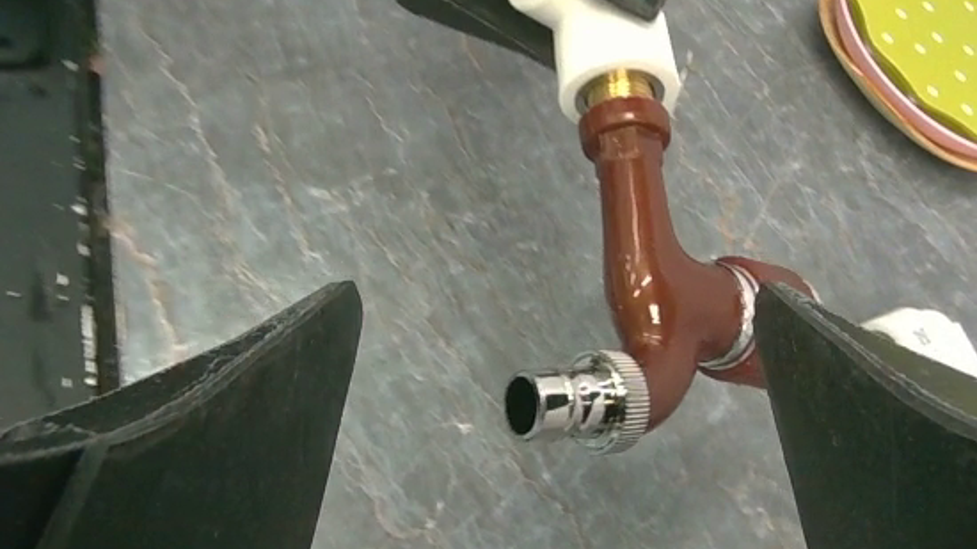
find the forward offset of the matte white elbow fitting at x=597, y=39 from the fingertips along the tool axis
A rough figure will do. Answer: 3 in.
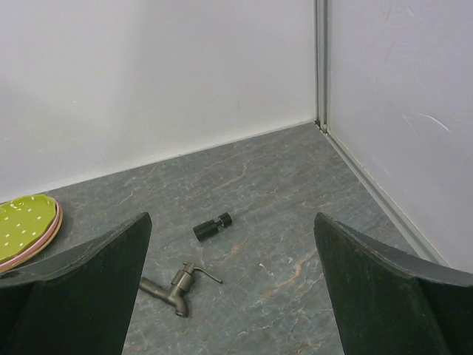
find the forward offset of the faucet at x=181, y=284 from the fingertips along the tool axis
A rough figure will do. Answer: 3 in.
